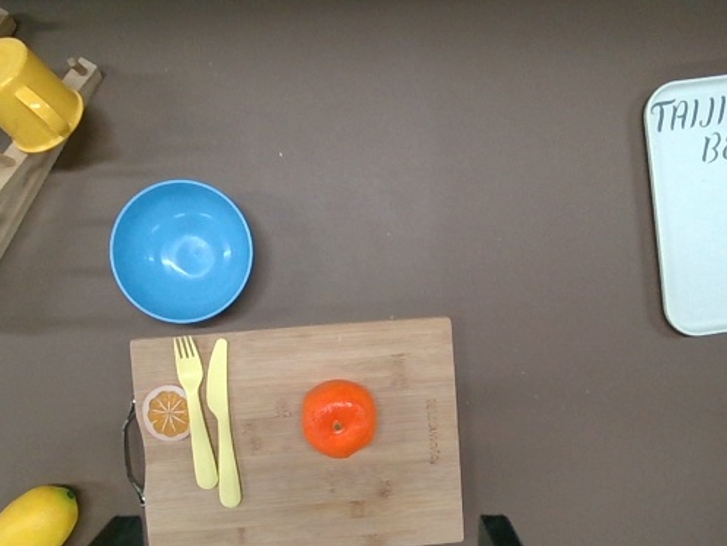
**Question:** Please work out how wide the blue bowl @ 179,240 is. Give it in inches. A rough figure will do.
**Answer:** About 5 in.

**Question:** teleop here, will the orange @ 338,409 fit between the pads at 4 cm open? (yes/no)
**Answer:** No.

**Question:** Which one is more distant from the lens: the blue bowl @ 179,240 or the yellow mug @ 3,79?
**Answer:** The blue bowl.

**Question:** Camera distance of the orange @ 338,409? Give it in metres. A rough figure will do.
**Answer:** About 0.52 m.

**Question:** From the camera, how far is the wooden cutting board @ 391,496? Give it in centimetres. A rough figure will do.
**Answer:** About 59 cm.

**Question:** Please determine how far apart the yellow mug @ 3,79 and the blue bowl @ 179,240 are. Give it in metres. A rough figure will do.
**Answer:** About 0.20 m.

